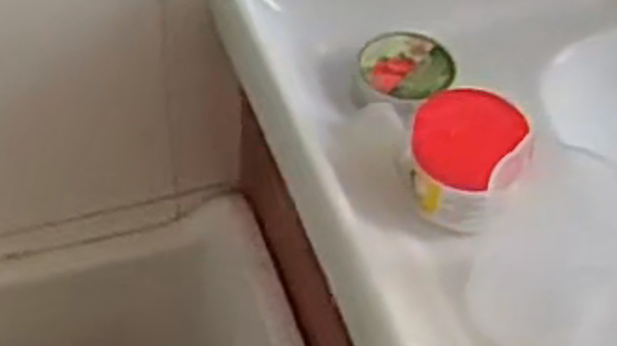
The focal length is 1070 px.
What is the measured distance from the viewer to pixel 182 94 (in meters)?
0.987

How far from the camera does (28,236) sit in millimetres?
1074

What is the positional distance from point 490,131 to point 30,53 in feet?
1.329

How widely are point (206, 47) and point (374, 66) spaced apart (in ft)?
0.585

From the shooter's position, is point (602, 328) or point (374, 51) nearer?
point (602, 328)

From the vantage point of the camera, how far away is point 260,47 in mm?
794

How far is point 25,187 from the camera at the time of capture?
102.4 cm

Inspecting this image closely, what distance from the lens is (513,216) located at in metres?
0.711

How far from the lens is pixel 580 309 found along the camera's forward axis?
2.185 feet

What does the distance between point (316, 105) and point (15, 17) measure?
25.9 cm

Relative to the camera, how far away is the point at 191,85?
3.209 feet

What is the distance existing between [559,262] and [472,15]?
0.266m

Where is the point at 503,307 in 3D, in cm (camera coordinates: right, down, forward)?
(12.8, 8.8, 69.8)

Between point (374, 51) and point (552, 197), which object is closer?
point (552, 197)

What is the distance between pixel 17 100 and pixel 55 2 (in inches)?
4.43

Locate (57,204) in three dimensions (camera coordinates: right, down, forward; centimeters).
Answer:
(-24.8, 3.1, 105.6)

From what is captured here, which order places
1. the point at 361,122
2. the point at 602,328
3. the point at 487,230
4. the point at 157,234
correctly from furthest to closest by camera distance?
the point at 157,234 → the point at 361,122 → the point at 487,230 → the point at 602,328

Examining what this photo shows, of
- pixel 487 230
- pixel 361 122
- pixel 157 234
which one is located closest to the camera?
pixel 487 230

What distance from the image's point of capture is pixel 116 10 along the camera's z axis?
890 millimetres

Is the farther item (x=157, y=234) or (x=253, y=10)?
(x=157, y=234)

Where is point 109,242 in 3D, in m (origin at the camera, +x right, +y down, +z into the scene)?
(-0.207, 0.072, 1.112)

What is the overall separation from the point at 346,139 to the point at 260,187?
27.1 centimetres

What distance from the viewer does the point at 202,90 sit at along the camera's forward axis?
3.248ft
